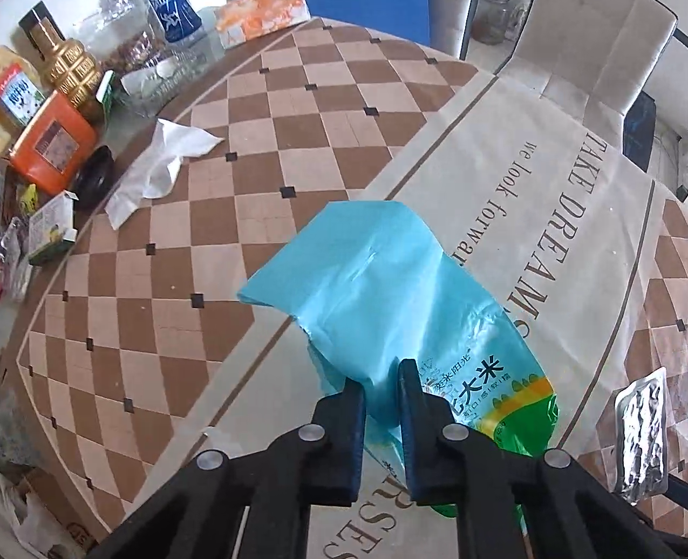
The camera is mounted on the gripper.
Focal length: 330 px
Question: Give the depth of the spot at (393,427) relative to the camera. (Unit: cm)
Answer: About 11.1 cm from the camera.

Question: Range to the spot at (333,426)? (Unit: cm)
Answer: About 8.6 cm.

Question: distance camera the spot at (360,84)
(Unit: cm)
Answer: 36.6 cm.

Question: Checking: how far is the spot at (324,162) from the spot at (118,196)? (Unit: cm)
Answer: Around 26.0 cm.

